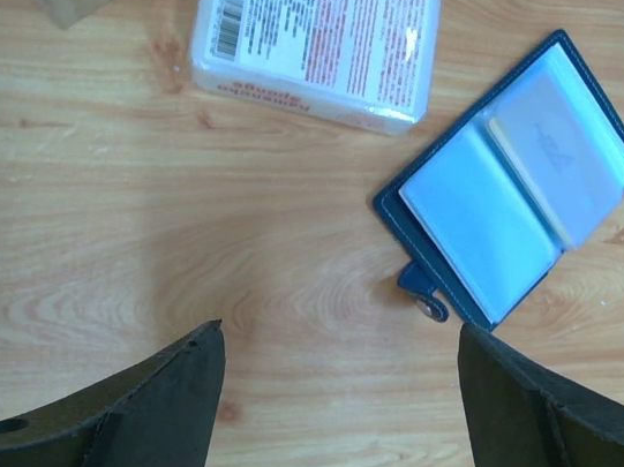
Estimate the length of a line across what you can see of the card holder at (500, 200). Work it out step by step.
Real size: about 9.9 cm
Opposite edges: (452, 126), (567, 250)
Size in pixels = sqrt((567 - 452)^2 + (250 - 126)^2) = 169 px
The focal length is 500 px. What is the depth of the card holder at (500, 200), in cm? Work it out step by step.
Distance from the camera = focal length * real size / size in pixels = 500 * 9.9 / 169 = 29.3 cm
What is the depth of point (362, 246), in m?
0.263
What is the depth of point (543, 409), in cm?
8.7
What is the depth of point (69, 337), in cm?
22.3
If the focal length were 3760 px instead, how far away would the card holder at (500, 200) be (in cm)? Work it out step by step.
Distance from the camera = focal length * real size / size in pixels = 3760 * 9.9 / 169 = 220.3 cm
